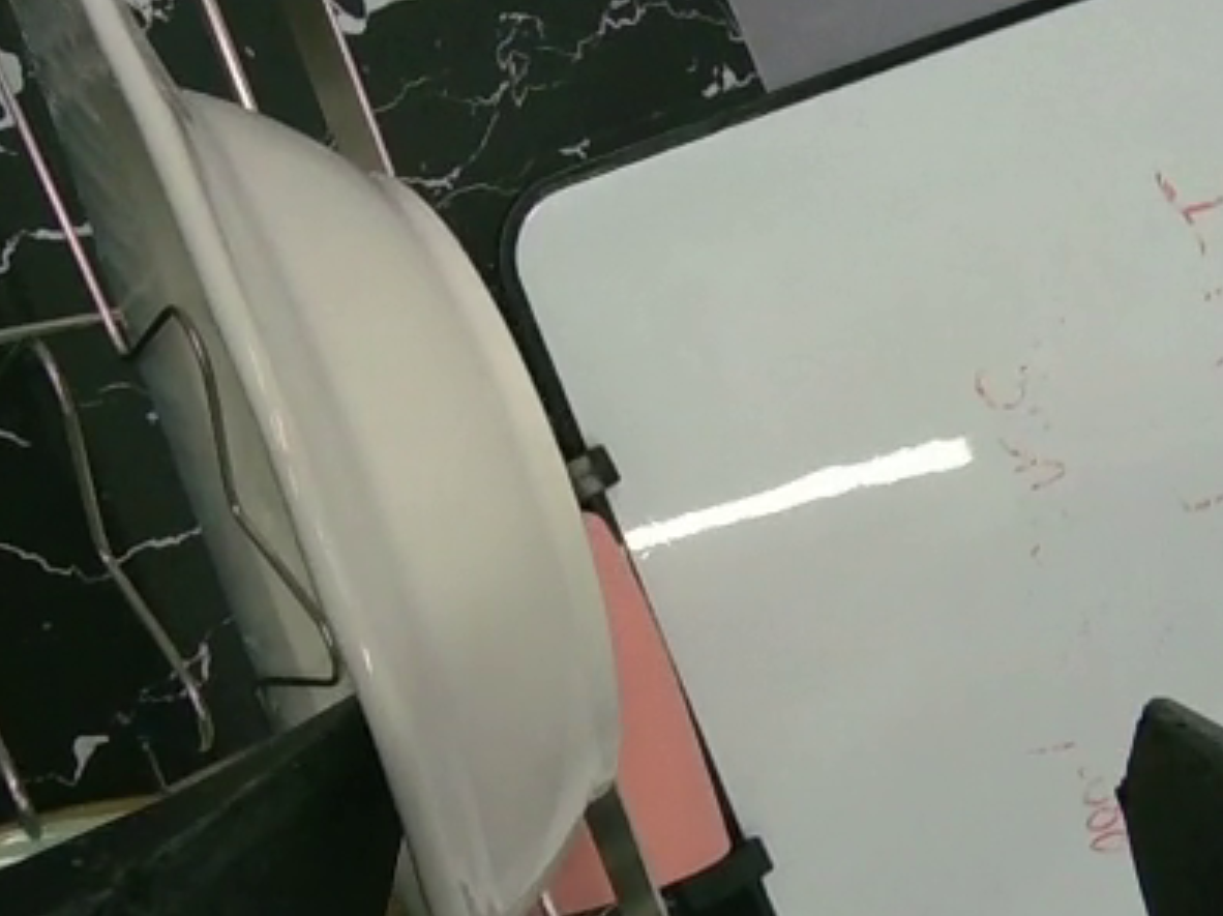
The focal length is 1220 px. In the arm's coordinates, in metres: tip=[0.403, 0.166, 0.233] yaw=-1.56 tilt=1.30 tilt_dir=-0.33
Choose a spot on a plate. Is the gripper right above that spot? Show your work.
Plate: pixel (389, 439)
Spot straight below the gripper: (56, 808)
Error right in the image ≈ -0.056 m, ignoring height (the point only appears right of the landing spot because of the viewpoint)
Error up in the image ≈ 0.020 m
Image right, in the arm's axes = (cos(yaw), sin(yaw)) = (cos(-1.56), sin(-1.56)) = (0.011, -1.000)
Image up, in the arm's axes = (-sin(yaw), cos(yaw)) = (1.000, 0.011)
Move = error right · image right + error up · image up = -0.056 · (0.011, -1.000) + 0.020 · (1.000, 0.011) = (0.019, 0.056) m
New position = tip + move = (0.403, 0.166) + (0.019, 0.056) = (0.422, 0.222) m
Distance to move = √(0.019² + 0.056²) = 0.059 m
Lined up (within 0.02 m)? 0.059 ≥ 0.02, so no
